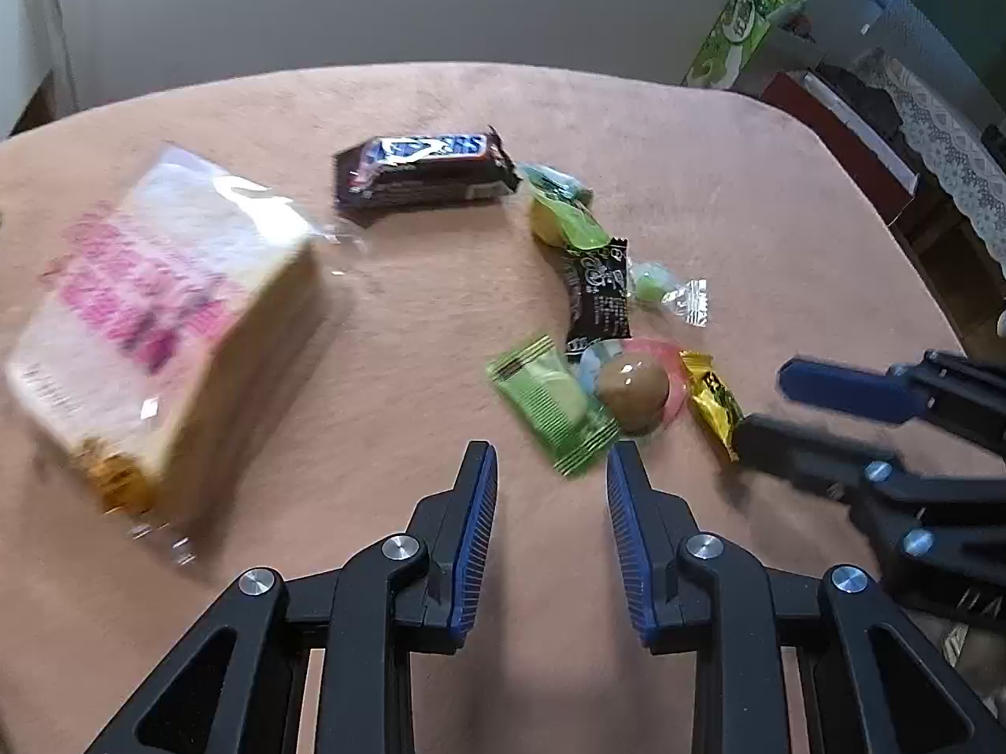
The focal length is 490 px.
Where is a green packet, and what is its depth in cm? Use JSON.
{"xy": [553, 402], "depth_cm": 15.7}
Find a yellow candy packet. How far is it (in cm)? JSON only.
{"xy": [711, 399], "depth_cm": 17.3}
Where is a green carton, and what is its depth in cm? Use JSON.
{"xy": [741, 28], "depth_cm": 69.1}
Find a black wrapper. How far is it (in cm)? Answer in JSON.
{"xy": [598, 292], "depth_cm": 18.4}
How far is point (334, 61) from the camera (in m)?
0.571
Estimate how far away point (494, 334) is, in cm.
17.3
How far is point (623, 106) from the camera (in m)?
0.287
